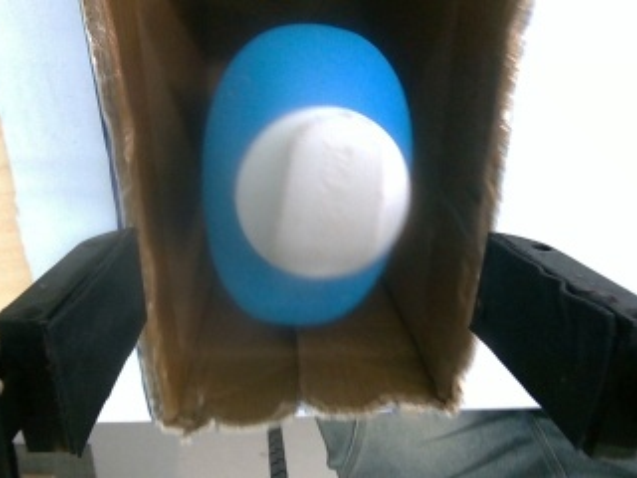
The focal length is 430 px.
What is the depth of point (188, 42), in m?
0.191
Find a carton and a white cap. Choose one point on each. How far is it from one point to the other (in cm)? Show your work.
Carton: pixel (235, 369), depth ~ 15.1 cm
White cap: pixel (323, 180), depth ~ 9.7 cm
Offset across the image ~ 6.3 cm
Depth offset = 15.1 - 9.7 = 5.4 cm
Distance = sqrt(offset across the image**2 + depth offset**2) = sqrt(6.3**2 + 5.4**2) = 8.3 cm
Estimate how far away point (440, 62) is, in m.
0.131
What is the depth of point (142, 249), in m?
0.101
